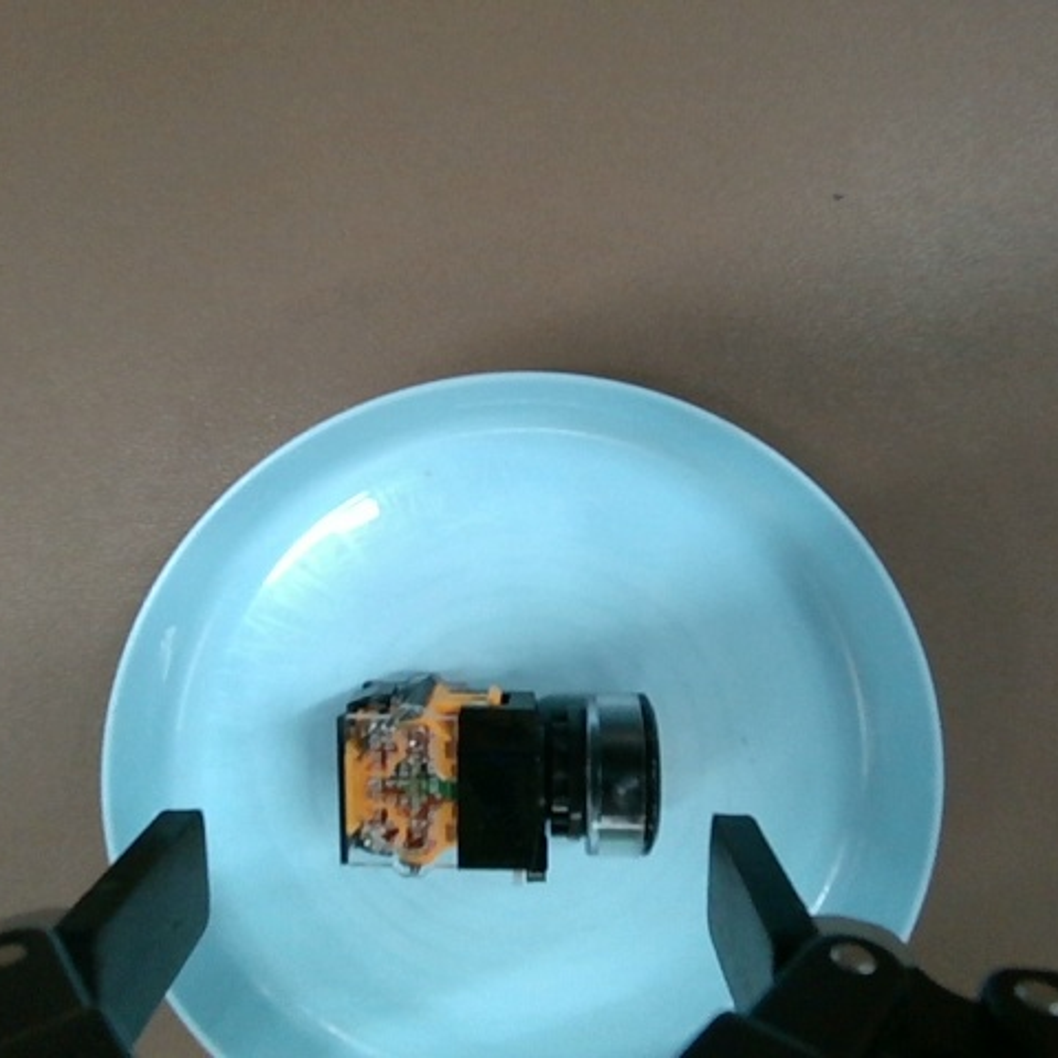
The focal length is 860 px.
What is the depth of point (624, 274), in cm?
19.7
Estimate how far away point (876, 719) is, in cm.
19.6
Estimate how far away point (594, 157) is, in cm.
19.4
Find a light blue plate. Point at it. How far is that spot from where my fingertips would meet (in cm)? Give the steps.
Where the fingertips would meet: pixel (458, 861), depth ≈ 16.4 cm
Light blue plate: pixel (516, 530), depth ≈ 19.5 cm
Forward = object depth - fingertip depth = 19.5 - 16.4 = 3.1 cm
Right of the fingertips ≈ 1.2 cm
Down from the fingertips ≈ -6.4 cm
Straight-line distance = sqrt(forward^2 + right^2 + down^2) = sqrt(3.1^2 + 1.2^2 + (-6.4)^2) = 7.2 cm
